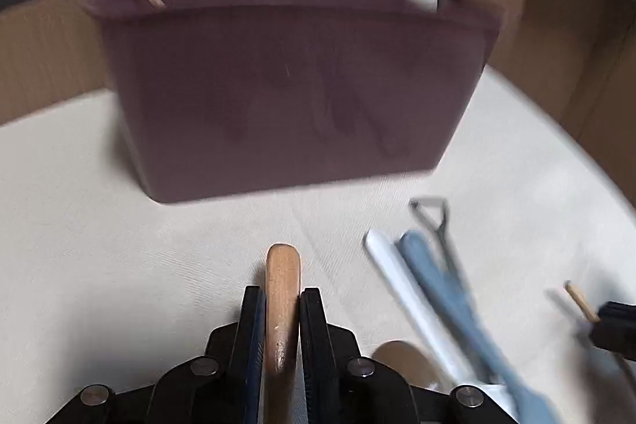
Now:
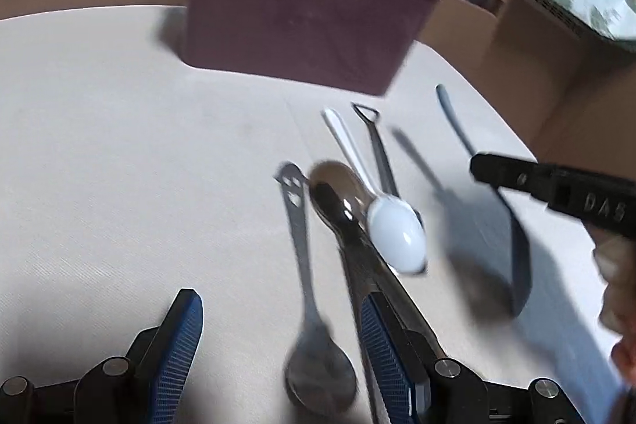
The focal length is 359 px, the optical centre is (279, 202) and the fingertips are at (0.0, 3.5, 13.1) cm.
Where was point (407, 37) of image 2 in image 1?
[468, 86]
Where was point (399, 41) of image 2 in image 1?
[457, 94]
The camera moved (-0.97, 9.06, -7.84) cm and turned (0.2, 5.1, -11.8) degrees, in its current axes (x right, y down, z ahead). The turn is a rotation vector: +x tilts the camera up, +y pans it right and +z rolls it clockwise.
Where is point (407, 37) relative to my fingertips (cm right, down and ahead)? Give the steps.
Match in image 1: (468, 86)
Lens distortion: too large to triangulate
Depth by eye ≈ 24.6 cm
Right of the camera ≈ 10.0 cm
Down from the camera ≈ -12.9 cm
Offset = (right, down, depth) − fingertips = (10.0, -12.9, 24.6) − (0.0, 3.5, 13.1) = (10.0, -16.4, 11.5) cm
Between the fingers? no
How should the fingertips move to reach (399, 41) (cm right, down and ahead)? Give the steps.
Match in image 1: (457, 94)
Lens distortion: too large to triangulate
Depth by eye ≈ 24.9 cm
Right of the camera ≈ 9.3 cm
Down from the camera ≈ -12.6 cm
Offset = (right, down, depth) − fingertips = (9.3, -12.6, 24.9) − (0.0, 3.5, 13.1) = (9.3, -16.1, 11.8) cm
Between the fingers? no
